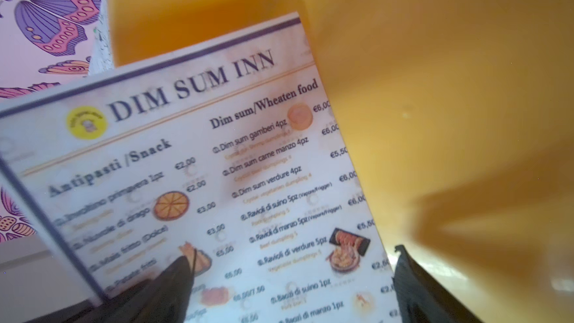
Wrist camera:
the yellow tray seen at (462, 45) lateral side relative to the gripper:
Right.
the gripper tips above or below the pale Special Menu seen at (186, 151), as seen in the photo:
Below.
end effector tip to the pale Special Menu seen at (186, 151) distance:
69mm.
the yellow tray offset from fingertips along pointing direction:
17mm.
